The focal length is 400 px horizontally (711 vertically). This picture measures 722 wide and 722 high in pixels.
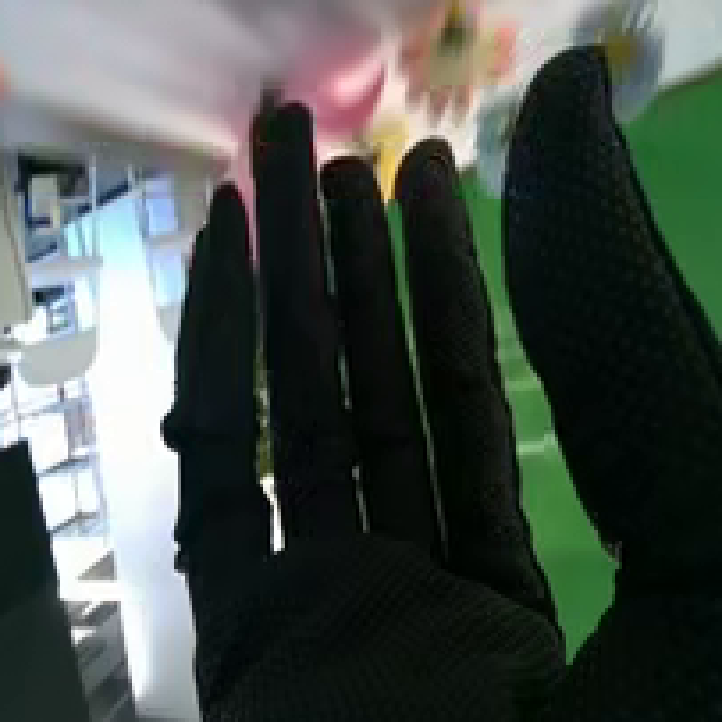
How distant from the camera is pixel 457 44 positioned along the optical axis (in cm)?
13.4

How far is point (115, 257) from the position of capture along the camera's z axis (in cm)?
304.7

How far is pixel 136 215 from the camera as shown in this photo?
9.684ft

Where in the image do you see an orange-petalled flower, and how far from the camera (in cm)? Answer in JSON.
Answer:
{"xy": [453, 58], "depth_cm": 13.4}

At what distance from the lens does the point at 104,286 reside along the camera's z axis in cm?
309.9

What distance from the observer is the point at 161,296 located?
9.424 feet

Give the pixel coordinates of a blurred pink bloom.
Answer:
[346,90]
